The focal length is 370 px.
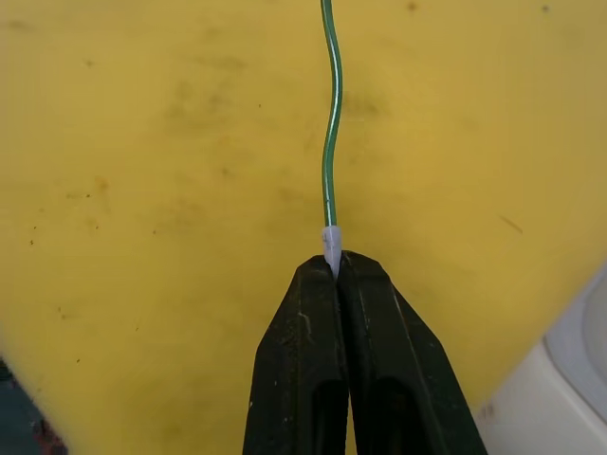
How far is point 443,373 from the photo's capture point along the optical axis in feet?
0.20

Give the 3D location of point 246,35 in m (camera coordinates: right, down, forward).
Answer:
(-0.022, -0.072, 0.141)

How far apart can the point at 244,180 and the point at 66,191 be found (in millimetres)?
57

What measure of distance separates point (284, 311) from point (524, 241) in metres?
0.11

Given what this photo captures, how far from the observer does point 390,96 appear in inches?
5.60

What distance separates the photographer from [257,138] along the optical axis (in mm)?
132

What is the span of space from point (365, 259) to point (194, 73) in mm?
96

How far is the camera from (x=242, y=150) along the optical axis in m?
0.13

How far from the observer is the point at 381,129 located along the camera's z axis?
0.14 m

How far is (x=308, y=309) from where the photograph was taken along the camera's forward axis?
7.1cm

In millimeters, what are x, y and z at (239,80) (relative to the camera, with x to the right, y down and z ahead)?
(-23, -53, 136)

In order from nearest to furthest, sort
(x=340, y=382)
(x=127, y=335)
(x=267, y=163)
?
(x=340, y=382) → (x=127, y=335) → (x=267, y=163)

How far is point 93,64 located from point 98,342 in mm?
95

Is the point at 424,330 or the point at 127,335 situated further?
the point at 127,335

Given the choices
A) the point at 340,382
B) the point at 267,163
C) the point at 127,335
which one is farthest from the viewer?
the point at 267,163

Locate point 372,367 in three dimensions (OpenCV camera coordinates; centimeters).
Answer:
(1.2, 2.4, 6.1)

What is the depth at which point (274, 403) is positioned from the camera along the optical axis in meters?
0.06

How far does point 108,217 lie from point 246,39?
3.26 inches

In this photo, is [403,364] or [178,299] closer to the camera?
[403,364]

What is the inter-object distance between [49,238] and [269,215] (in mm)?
68

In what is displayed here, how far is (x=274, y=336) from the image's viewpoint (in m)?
0.07

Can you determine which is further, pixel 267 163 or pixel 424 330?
pixel 267 163

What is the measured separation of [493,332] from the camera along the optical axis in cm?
12.8
